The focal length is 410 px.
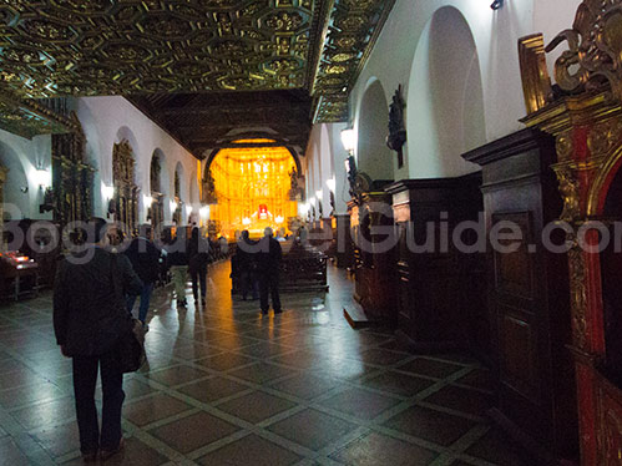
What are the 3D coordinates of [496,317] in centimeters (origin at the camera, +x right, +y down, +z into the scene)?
(141, 65, 339)

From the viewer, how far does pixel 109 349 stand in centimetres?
249

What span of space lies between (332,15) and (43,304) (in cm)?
850

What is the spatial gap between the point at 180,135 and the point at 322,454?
19751 mm

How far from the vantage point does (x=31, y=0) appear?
460 cm

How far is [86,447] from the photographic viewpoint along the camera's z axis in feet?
8.25

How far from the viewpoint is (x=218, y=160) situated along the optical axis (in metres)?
28.8

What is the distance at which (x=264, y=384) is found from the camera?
3.98 meters

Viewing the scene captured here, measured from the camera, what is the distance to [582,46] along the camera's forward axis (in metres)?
2.12

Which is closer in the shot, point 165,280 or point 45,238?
point 45,238

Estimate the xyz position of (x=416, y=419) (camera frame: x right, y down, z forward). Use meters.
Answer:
(0.79, 1.43, 3.27)

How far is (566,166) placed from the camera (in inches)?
91.0

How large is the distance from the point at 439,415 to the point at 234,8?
5127 mm

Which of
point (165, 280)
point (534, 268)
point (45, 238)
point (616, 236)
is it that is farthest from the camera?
point (165, 280)

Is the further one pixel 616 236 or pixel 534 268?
pixel 534 268

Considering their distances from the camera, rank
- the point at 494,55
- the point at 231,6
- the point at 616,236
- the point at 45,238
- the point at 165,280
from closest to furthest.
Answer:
1. the point at 616,236
2. the point at 494,55
3. the point at 231,6
4. the point at 45,238
5. the point at 165,280

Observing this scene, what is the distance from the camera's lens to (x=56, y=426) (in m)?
3.01

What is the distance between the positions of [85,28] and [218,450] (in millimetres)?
5672

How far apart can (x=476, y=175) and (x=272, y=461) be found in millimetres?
3680

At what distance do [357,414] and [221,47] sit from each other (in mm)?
5583

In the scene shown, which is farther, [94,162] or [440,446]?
[94,162]

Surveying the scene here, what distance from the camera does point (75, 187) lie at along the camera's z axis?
10.7m

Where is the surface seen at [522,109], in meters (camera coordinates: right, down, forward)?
(1.47, -0.88, 3.12)
